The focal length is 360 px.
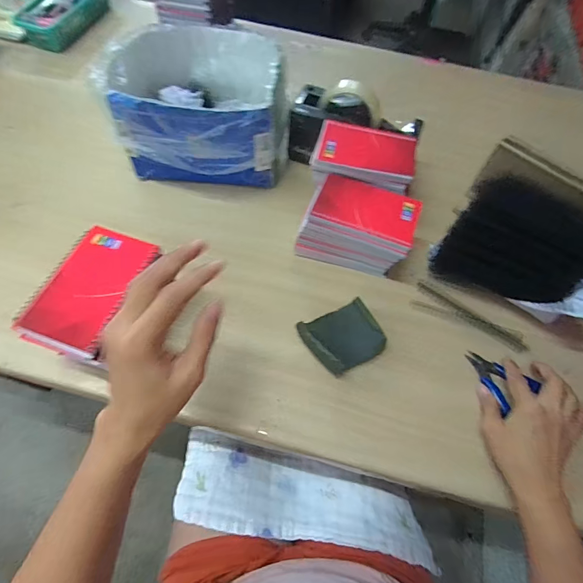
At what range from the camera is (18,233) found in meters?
0.520

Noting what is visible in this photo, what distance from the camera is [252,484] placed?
52.5cm

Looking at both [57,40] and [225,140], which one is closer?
[225,140]

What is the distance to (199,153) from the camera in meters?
0.506

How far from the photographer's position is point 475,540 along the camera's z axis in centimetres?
109.2

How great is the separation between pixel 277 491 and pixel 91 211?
50.2cm

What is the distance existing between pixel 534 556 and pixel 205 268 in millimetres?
402

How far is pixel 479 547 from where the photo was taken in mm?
1084

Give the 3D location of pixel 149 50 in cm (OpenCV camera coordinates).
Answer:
(-20.7, -35.2, 53.0)

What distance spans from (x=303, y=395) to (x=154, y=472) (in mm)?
963

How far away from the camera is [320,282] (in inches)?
19.64

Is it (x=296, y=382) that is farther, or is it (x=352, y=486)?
(x=352, y=486)

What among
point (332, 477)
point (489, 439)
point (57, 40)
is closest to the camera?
point (489, 439)

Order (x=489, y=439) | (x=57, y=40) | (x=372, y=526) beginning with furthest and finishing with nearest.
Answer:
(x=57, y=40), (x=372, y=526), (x=489, y=439)

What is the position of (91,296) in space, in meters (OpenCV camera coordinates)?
(-0.201, 0.005, 0.365)

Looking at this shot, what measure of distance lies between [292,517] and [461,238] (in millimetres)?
477

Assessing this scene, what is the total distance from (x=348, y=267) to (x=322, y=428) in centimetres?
21.4

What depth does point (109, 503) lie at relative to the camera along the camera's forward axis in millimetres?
269

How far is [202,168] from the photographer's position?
0.529 meters

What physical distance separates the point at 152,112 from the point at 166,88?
0.560 feet

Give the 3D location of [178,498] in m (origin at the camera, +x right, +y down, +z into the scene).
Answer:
(-0.161, 0.294, 0.517)

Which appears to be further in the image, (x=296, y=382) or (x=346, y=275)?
(x=346, y=275)

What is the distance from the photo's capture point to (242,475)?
0.530 meters
